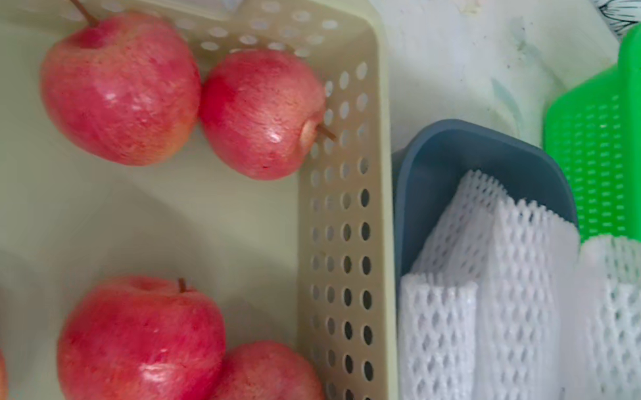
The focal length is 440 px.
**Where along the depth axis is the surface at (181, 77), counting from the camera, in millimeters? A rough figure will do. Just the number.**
197

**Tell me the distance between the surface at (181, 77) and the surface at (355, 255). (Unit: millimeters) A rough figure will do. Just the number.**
108

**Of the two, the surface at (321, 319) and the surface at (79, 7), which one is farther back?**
surface at (321, 319)

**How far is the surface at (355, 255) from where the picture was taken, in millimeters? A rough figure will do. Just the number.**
215

